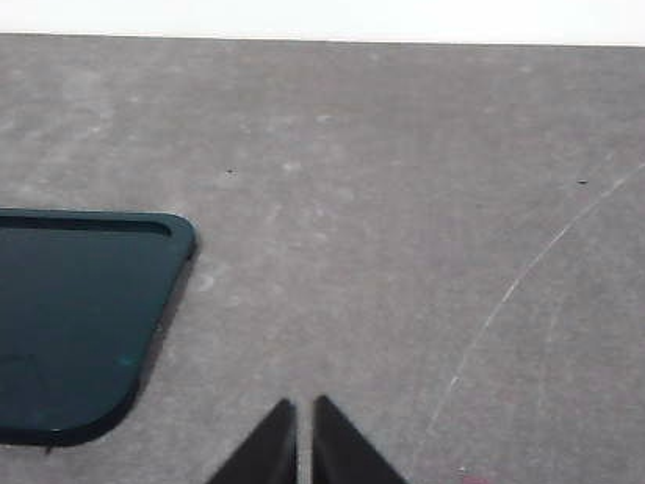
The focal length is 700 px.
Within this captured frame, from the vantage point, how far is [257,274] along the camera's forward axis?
361 millimetres

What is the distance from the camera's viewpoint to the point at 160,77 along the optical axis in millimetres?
606

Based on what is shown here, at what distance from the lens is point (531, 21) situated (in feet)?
2.210

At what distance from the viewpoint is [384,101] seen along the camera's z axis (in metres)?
0.565

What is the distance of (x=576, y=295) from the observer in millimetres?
350

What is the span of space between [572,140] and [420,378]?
0.276 meters

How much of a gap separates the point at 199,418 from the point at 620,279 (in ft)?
0.727

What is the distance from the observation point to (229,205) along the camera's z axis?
422mm

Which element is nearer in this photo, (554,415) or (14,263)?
(554,415)

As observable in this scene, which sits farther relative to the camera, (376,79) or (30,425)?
(376,79)

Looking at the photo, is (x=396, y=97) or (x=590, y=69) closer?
(x=396, y=97)

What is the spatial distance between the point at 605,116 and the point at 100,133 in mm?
373

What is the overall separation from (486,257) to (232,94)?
286mm

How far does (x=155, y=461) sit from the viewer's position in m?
0.259

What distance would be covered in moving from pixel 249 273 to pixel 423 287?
8.9 cm

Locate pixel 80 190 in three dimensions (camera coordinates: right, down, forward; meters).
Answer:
(-0.150, -0.032, 0.435)

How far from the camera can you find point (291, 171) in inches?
18.15

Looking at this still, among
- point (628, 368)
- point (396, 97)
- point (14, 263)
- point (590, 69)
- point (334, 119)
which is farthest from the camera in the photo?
point (590, 69)

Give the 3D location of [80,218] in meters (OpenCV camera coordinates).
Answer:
(-0.137, -0.013, 0.397)

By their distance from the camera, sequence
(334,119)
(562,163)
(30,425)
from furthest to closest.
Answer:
(334,119)
(562,163)
(30,425)

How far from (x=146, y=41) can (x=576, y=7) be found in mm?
407

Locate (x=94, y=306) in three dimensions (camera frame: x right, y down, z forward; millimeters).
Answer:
(-108, 31, 332)

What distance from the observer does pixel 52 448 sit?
0.263 m
